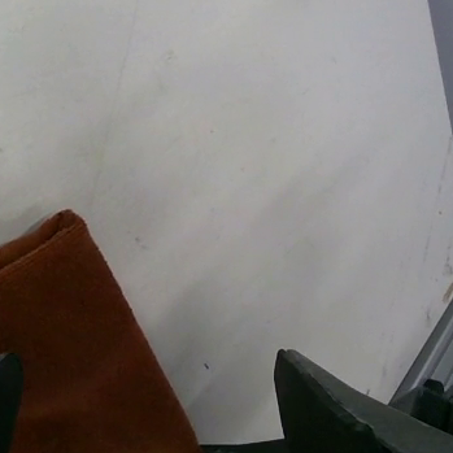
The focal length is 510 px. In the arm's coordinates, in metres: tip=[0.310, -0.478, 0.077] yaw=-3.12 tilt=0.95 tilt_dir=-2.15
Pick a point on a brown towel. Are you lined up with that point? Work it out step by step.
Brown towel: pixel (100, 413)
Going straight down, the gripper lands at: (66, 327)
Gap right in the image: about 0.014 m
Gap up in the image: about -0.037 m
Image right, in the arm's axes = (cos(yaw), sin(yaw)) = (cos(-3.12), sin(-3.12)) = (-1.000, -0.022)
Image up, in the arm's axes = (-sin(yaw), cos(yaw)) = (0.022, -1.000)
Move = gap right * image right + gap up * image up = 0.014 * (-1.000, -0.022) + (-0.037) * (0.022, -1.000) = (-0.015, 0.037) m
Goal = tip + move = (0.310, -0.478) + (-0.015, 0.037) = (0.295, -0.441) m
Length of the move = sqrt((-0.015)^2 + 0.037^2) = 0.040 m
Lined up (within 0.02 m)? 0.040 >= 0.02, so no
